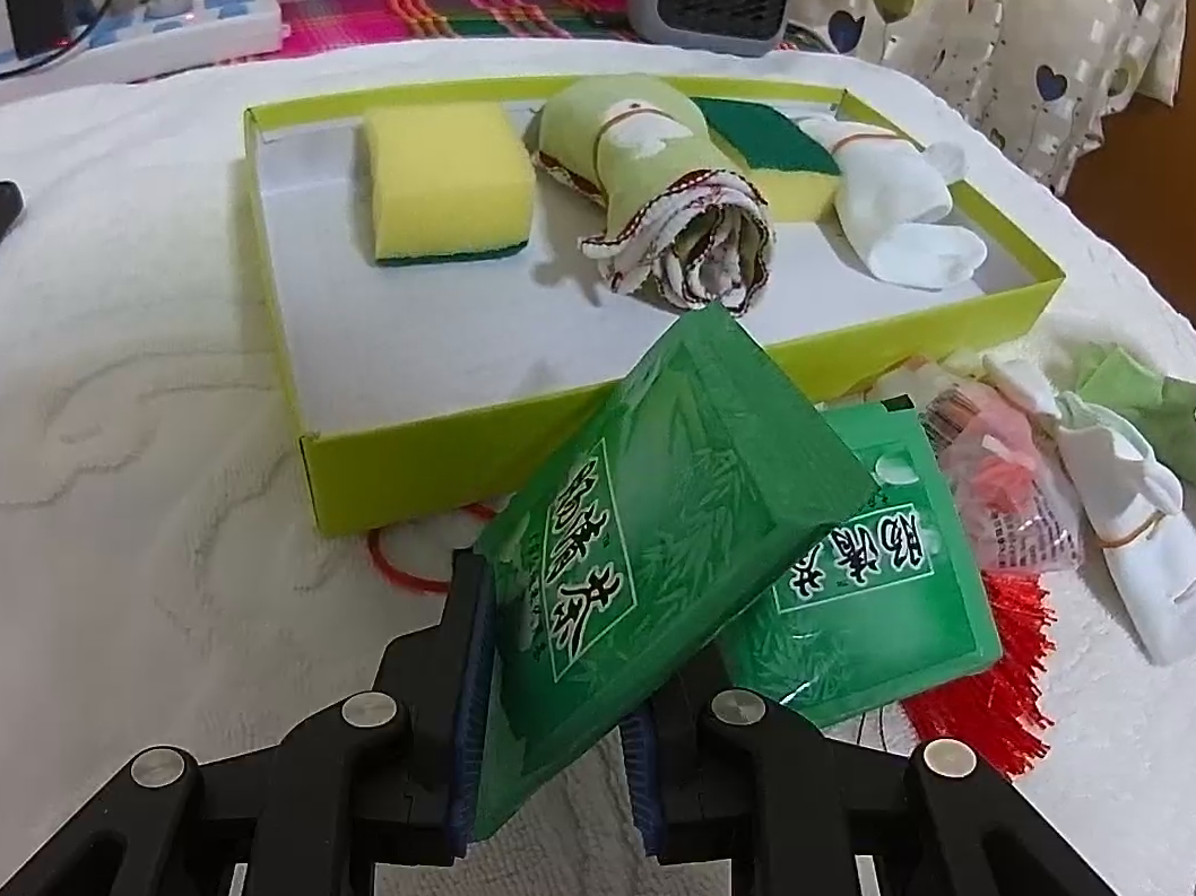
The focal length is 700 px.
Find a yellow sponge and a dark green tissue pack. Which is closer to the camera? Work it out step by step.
Yellow sponge: at (448, 170), depth ≈ 19.8 cm
Dark green tissue pack: at (882, 614), depth ≈ 13.5 cm
Depths: 13.5 < 19.8
Closer: dark green tissue pack
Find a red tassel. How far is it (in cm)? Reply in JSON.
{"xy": [988, 711], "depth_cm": 13.1}
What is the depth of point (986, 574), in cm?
15.5
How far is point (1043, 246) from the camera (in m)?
0.31
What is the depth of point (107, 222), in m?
0.21
